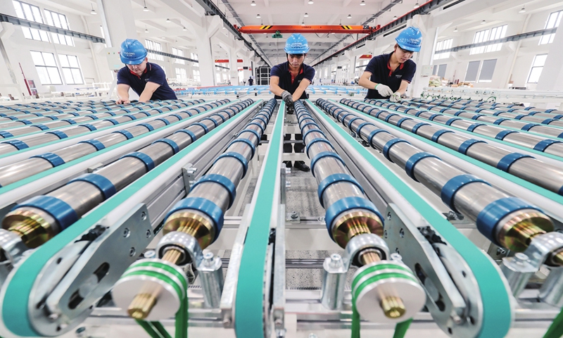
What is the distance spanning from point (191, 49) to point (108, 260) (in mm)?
23690

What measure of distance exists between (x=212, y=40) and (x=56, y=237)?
8.11 metres

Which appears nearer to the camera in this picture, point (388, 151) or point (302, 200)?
point (388, 151)

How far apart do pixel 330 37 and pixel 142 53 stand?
43.0 feet

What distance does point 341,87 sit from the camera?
23.7 feet

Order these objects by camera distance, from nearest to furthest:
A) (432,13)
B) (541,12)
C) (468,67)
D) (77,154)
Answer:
(77,154) → (432,13) → (541,12) → (468,67)

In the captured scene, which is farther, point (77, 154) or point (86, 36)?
point (86, 36)

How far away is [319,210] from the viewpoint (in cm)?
247

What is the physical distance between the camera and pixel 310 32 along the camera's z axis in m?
8.36

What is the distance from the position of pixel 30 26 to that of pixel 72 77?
12.4ft

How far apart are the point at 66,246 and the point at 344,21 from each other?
45.6ft

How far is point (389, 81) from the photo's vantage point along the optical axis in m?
3.30

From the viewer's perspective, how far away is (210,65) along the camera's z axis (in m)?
7.43

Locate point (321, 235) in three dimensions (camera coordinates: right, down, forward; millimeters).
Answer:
(160, 262, 937)

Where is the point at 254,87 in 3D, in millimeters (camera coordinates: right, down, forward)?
(-835, -2506, 7316)

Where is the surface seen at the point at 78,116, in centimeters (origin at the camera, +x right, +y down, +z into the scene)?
(-182, -47, 213)

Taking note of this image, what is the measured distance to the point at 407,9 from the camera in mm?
8227

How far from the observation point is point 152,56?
51.8 feet

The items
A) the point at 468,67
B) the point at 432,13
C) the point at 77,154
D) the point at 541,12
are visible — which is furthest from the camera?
the point at 468,67

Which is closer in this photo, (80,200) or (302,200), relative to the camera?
(80,200)

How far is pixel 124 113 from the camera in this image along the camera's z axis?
7.57 ft

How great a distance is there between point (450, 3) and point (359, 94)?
3346 millimetres

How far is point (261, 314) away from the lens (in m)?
0.41
